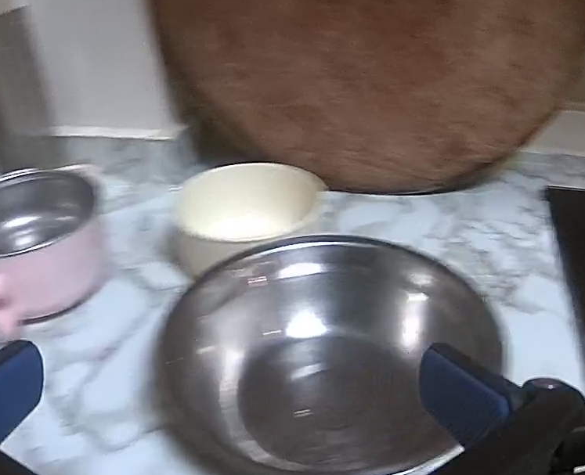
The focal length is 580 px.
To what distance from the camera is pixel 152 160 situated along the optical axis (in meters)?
0.547

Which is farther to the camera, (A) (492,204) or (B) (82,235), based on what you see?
(A) (492,204)

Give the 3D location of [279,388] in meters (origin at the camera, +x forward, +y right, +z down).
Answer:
(0.347, -0.007, 0.092)

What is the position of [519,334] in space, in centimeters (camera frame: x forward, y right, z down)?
(38.0, 15.8, 6.8)

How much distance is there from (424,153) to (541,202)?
128 millimetres

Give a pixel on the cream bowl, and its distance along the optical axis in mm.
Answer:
(243,214), 482 mm

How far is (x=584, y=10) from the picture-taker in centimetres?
40.7

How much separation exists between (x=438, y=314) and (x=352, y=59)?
231 mm

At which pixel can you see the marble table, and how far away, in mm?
(106,383), 351 mm

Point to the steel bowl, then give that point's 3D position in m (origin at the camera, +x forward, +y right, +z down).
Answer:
(329, 359), at (0.366, 0.024, 0.077)

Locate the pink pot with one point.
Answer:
(35, 250)

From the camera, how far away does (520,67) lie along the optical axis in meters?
0.447

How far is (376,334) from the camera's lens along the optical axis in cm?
37.2

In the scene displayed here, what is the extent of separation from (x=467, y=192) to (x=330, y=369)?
26.3cm

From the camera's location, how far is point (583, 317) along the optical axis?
1.249 ft

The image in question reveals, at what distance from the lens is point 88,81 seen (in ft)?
1.725

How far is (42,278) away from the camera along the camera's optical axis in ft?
1.195

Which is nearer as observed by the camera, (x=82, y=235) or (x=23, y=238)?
(x=82, y=235)

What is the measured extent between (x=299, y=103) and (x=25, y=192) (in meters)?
0.245

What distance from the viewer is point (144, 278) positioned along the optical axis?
1.460ft

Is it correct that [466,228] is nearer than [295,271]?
No
